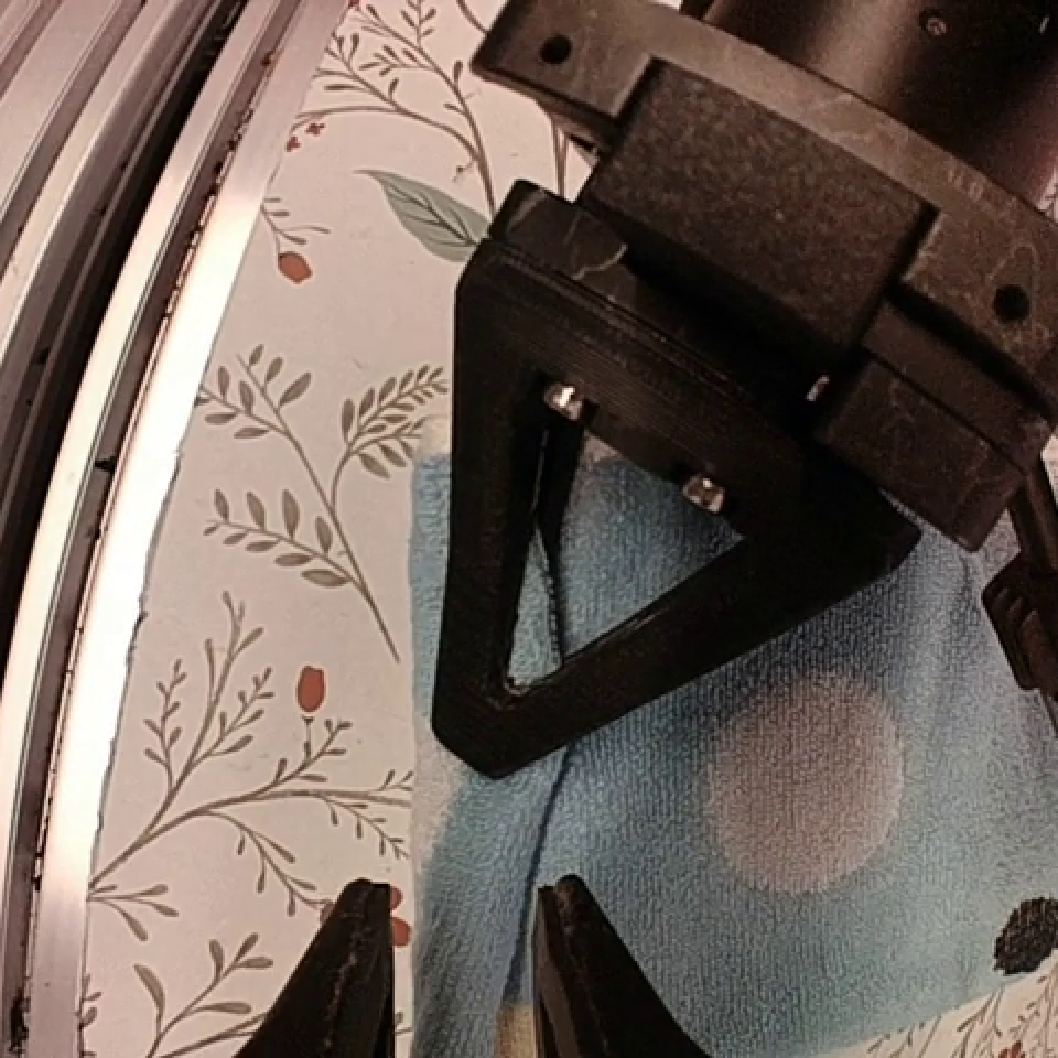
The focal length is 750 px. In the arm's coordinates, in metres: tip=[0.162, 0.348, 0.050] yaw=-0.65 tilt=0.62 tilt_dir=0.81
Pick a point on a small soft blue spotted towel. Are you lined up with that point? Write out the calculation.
Small soft blue spotted towel: pixel (838, 847)
Where the gripper would land if it went straight down: (448, 849)
Error right in the picture: about 0.079 m
Error up in the picture: about -0.009 m
Picture right, in the arm's axes = (cos(yaw), sin(yaw)) = (cos(-0.65), sin(-0.65)) = (0.796, -0.605)
Picture up, in the arm's axes = (-sin(yaw), cos(yaw)) = (0.605, 0.796)
Move = error right * picture right + error up * picture up = 0.079 * (0.796, -0.605) + (-0.009) * (0.605, 0.796) = (0.057, -0.055) m
Target = tip + move = (0.162, 0.348) + (0.057, -0.055) = (0.219, 0.293) m
Distance to move = sqrt(0.057^2 + (-0.055)^2) = 0.079 m
Lined up (within 0.02 m)? 0.079 >= 0.02, so no
